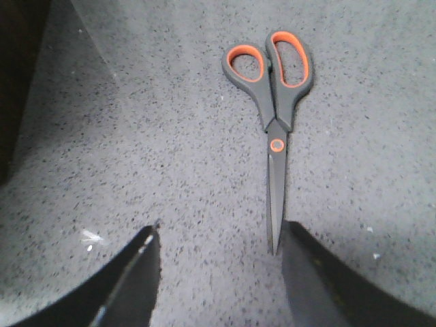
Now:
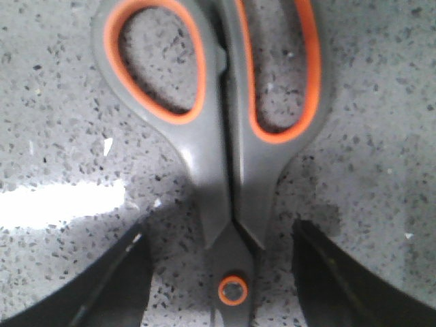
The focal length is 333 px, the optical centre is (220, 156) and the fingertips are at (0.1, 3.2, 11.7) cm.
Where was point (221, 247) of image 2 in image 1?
[271, 127]
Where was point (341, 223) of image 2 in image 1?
[328, 127]
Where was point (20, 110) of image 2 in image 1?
[190, 86]
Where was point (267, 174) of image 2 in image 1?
[289, 99]
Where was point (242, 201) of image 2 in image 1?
[279, 108]
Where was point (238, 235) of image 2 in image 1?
[277, 123]
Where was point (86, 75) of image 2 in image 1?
[216, 75]
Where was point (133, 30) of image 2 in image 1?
[235, 61]
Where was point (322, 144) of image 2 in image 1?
[314, 96]
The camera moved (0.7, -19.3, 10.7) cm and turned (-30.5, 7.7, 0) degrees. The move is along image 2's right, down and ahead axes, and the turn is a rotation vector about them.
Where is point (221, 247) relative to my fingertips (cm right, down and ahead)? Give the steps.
Same point in image 1: (271, 127)
Lens distortion: small
Without the rotation = (271, 127) rotated by (30.5, -7.7, 0) degrees = (231, -80)
Disparity in y = -80 - 247 = -327 px
Pixels from centre = -80 - 156 = -236 px
Depth = (focal length · move down - pixels from centre · move ahead) / disparity = (333 · (-19.3) - (-236) · 10.7) / (-327) = (-6426.9 - (-2525.2)) / (-327) = -3901.7 / (-327) = 11.9 cm
Right of the camera = (x - centre x) · depth / focal length = (221 - 220) · 11.9 / 333 = 0.0 cm
Down from the camera = (y - centre y) · depth / focal length = (247 - 156) · 11.9 / 333 = 3.3 cm
Offset = (right, down, depth) - fingertips = (0.0, 3.3, 11.9) - (0.1, 3.2, 11.7) = (-0.1, 0.1, 0.2) cm
If I closed now, would that point be between the fingertips? yes
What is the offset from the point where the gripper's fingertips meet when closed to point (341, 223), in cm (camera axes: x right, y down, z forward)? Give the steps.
Same point in image 1: (328, 127)
Lens distortion: small
Without the rotation = (328, 127) rotated by (30.5, -7.7, 0) degrees = (297, -76)
Disparity in y = -76 - 223 = -299 px
Pixels from centre = -76 - 156 = -232 px
Depth = (focal length · move down - pixels from centre · move ahead) / disparity = (333 · (-19.3) - (-232) · 10.7) / (-299) = (-6426.9 - (-2482.4)) / (-299) = -3944.5 / (-299) = 13.2 cm
Right of the camera = (x - centre x) · depth / focal length = (341 - 220) · 13.2 / 333 = 4.8 cm
Down from the camera = (y - centre y) · depth / focal length = (223 - 156) · 13.2 / 333 = 2.7 cm
Offset = (right, down, depth) - fingertips = (4.8, 2.7, 13.2) - (0.1, 3.2, 11.7) = (4.7, -0.5, 1.5) cm
If I closed now, would that point be between the fingertips? no
